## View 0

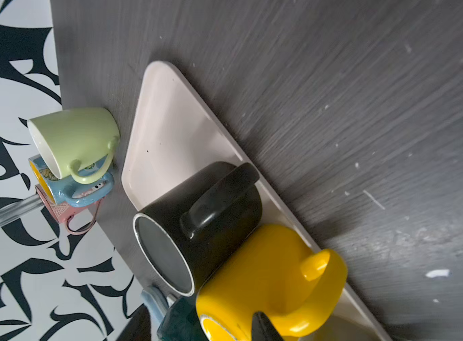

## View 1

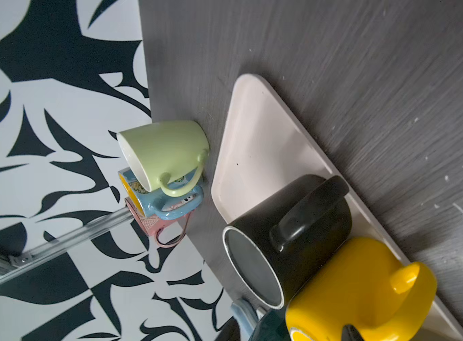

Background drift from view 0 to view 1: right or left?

right

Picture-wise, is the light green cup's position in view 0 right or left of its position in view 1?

left

